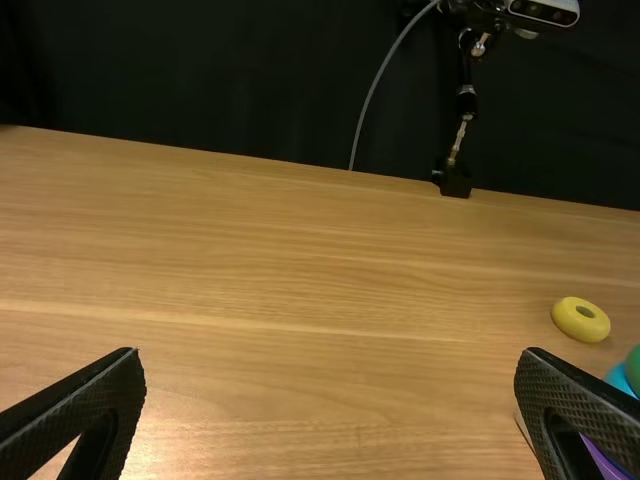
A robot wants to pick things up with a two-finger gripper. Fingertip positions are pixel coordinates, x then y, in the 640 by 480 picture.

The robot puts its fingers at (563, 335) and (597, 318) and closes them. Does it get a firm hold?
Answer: Yes

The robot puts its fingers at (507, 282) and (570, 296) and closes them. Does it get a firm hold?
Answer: No

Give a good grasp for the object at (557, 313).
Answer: [[540, 303], [616, 347]]

